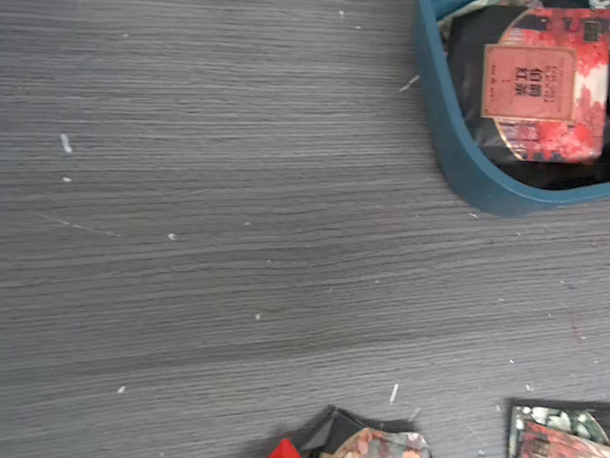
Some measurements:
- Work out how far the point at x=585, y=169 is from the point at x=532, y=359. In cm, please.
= 10.7
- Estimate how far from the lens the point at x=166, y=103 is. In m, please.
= 0.272
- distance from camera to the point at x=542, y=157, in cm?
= 21.5
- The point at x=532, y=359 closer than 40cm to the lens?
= yes
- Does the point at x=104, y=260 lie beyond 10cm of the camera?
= yes
